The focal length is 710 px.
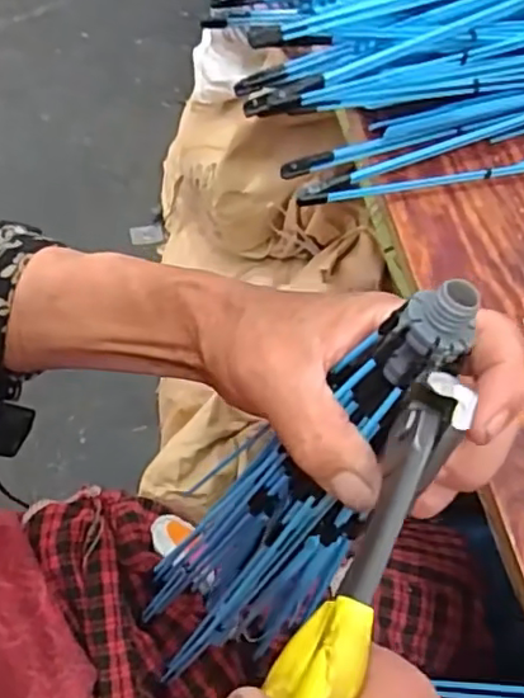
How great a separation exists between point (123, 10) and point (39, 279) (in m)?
1.694

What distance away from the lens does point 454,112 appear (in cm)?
46.3

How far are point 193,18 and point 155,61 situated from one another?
0.176 meters

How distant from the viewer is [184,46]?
1.708m

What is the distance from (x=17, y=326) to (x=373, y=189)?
0.736 ft

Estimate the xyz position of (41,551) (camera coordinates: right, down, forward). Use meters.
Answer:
(-0.143, 0.132, 0.455)

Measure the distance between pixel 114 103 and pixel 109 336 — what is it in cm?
148.6

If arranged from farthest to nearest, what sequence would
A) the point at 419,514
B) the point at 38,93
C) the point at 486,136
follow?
the point at 38,93 → the point at 486,136 → the point at 419,514

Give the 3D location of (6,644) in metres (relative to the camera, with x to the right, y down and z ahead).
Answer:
(-0.149, 0.173, 0.405)

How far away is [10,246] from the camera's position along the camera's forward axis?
0.352 metres

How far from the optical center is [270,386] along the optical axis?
0.246 meters

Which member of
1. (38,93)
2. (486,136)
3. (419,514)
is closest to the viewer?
(419,514)

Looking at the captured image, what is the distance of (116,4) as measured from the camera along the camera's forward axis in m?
1.858

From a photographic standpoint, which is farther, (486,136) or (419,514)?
(486,136)

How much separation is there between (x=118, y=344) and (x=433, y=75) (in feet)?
0.889

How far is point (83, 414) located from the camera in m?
1.215

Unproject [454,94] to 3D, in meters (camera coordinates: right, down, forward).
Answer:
(0.121, -0.157, 0.460)

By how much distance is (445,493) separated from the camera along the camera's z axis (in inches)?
10.30

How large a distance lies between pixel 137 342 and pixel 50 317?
4.6 centimetres

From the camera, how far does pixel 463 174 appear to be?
44.8 centimetres

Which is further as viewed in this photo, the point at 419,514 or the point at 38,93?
the point at 38,93

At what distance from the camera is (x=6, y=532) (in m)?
0.458
